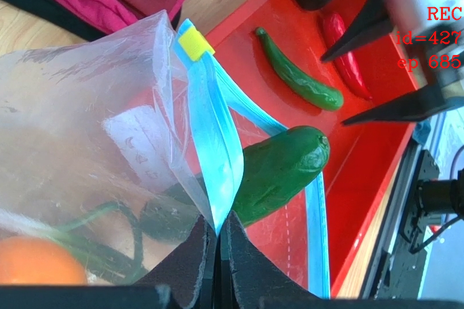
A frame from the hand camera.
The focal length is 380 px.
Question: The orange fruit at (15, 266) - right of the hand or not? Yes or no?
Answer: No.

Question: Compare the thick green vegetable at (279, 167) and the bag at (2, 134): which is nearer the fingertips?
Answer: the thick green vegetable

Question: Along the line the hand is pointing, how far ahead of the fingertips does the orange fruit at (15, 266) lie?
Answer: 2.0 cm in the pointing direction.

